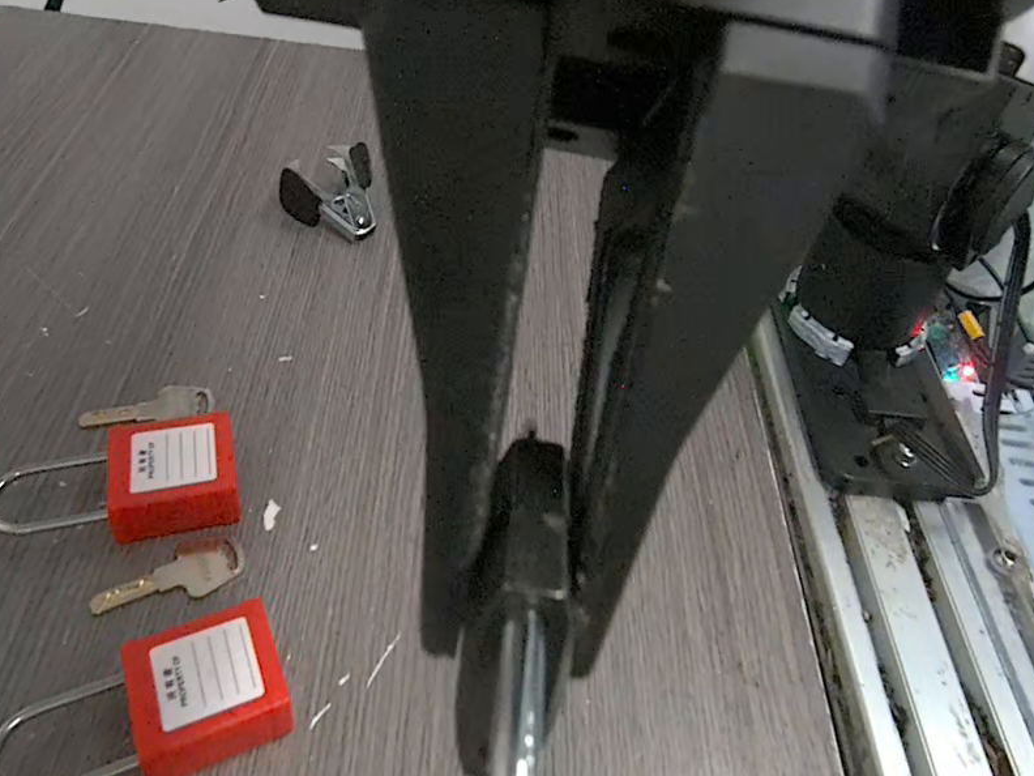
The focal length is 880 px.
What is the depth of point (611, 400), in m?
0.107
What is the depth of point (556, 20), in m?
0.096
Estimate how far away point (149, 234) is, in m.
0.456
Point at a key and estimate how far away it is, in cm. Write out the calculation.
Location: (175, 403)
Edges: (86, 412), (213, 398)
Size in the image = sqrt((213 - 86)^2 + (412 - 398)^2) = 128 px
True size: about 5.3 cm
Depth = focal length * true size / size in the image = 880 * 5.3 / 128 = 36.4 cm
